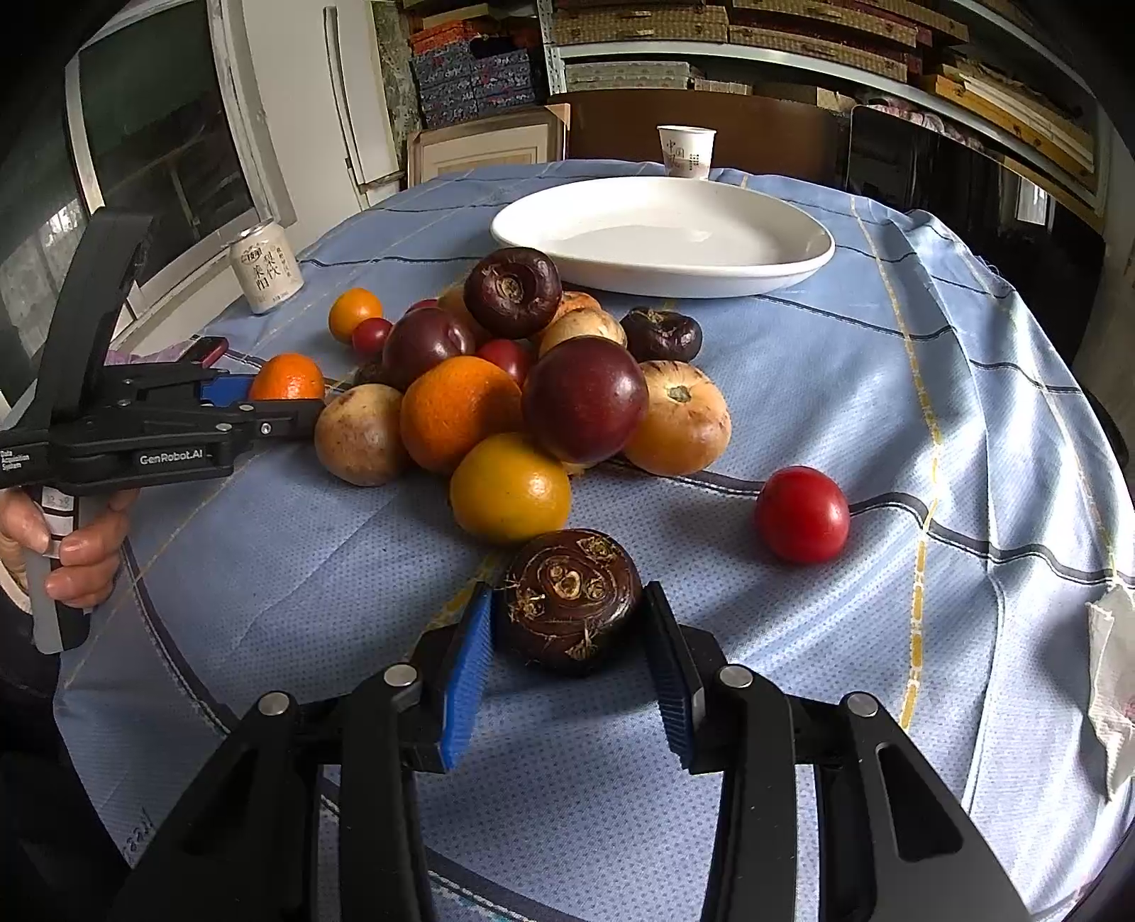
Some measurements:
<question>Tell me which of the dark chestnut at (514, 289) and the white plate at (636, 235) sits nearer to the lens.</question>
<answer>I'd say the dark chestnut.</answer>
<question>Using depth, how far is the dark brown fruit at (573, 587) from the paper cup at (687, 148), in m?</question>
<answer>roughly 0.536 metres</answer>
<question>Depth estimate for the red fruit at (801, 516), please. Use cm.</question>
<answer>Its depth is about 11.9 centimetres.</answer>
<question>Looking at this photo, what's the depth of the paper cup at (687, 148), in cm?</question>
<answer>It's roughly 39.7 centimetres from the lens.</answer>
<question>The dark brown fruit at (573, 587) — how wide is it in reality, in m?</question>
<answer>Best guess: 0.034 metres.</answer>
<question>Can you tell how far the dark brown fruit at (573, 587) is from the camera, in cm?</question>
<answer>Approximately 11.0 centimetres.</answer>
